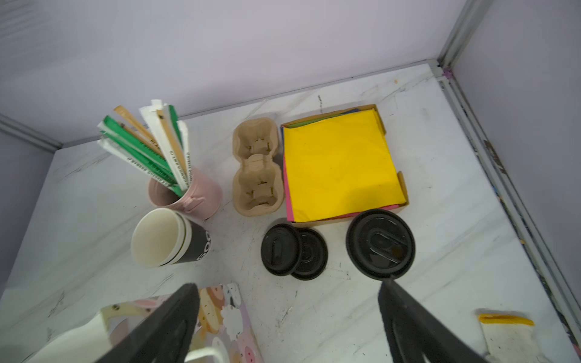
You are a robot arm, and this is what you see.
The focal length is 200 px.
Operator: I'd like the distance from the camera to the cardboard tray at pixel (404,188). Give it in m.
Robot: The cardboard tray at pixel (404,188) sits about 0.36 m away.
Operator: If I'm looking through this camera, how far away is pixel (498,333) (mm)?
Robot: Around 301 mm.
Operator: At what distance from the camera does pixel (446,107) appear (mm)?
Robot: Around 456 mm.
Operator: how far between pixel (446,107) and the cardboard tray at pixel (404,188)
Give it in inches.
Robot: Close to 10 in.
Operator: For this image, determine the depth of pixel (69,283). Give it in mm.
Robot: It's 468 mm away.
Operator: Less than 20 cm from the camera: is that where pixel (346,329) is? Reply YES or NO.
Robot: NO
